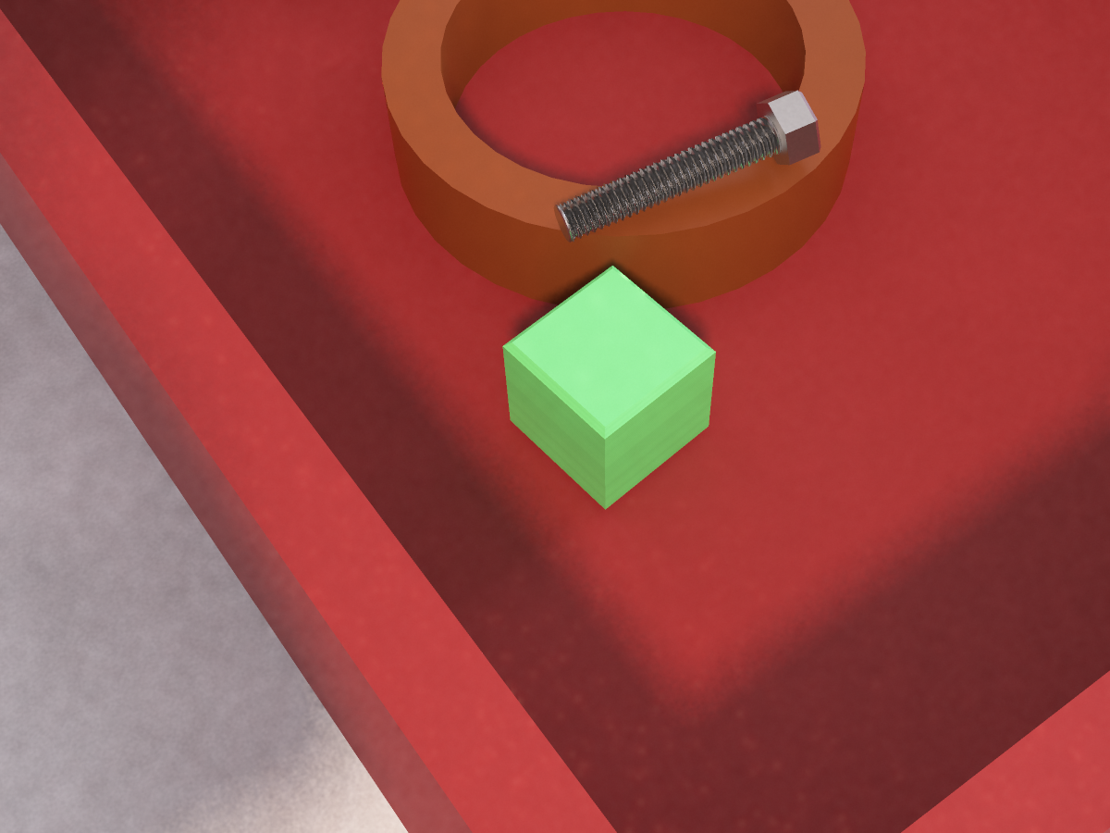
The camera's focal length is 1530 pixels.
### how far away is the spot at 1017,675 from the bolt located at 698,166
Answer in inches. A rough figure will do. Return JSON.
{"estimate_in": 4}

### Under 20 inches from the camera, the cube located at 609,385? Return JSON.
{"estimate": true}

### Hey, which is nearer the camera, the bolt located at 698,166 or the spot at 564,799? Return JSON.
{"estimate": "spot at 564,799"}

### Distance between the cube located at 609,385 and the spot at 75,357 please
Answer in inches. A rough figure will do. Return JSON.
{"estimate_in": 5}

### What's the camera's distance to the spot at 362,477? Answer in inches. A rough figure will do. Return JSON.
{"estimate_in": 11}

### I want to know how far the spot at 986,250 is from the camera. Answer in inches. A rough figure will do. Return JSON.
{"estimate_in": 12}

